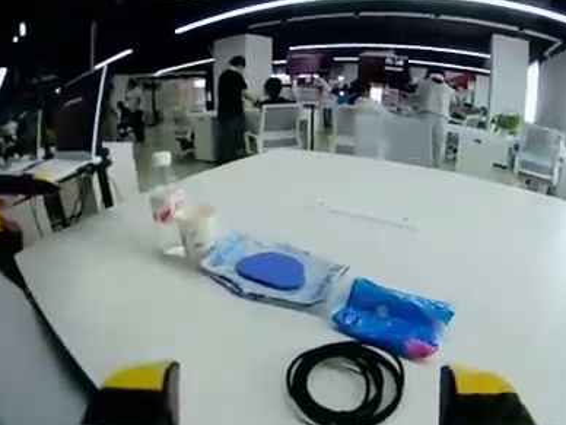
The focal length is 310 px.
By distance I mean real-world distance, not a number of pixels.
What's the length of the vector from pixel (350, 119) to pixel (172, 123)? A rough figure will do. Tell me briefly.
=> Going straight from pixel (350, 119) to pixel (172, 123) covers 3.6m.
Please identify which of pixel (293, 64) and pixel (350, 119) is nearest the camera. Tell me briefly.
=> Depth-wise, of pixel (293, 64) and pixel (350, 119), the nearer is pixel (350, 119).
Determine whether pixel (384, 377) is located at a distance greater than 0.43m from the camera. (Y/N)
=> N.
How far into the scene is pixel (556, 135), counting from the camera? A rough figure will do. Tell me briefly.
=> Pixel (556, 135) appears at a camera distance of 2.0m.
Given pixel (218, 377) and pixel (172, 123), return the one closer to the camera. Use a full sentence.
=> In the comparison between pixel (218, 377) and pixel (172, 123), the closer to the camera is pixel (218, 377).
